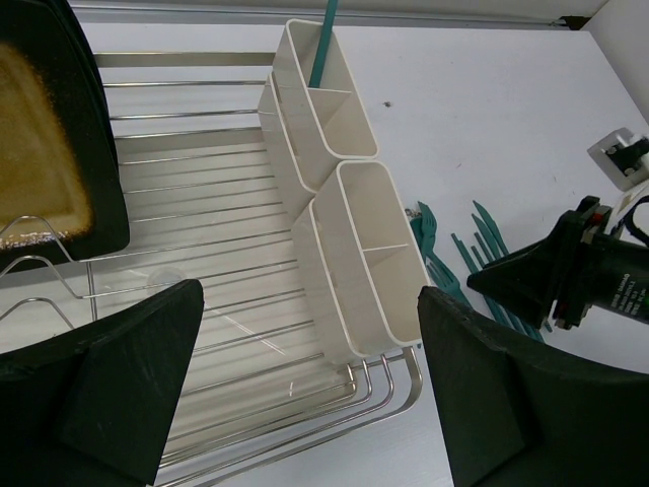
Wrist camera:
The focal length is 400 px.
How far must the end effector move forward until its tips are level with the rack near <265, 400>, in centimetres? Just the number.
3.8
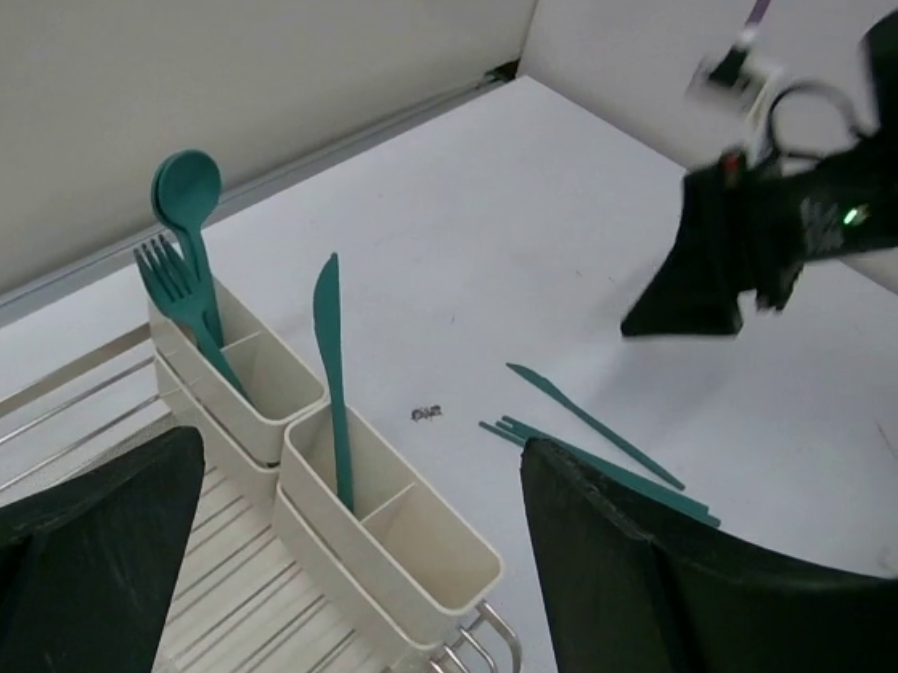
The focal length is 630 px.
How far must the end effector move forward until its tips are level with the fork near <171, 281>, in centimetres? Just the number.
15.9
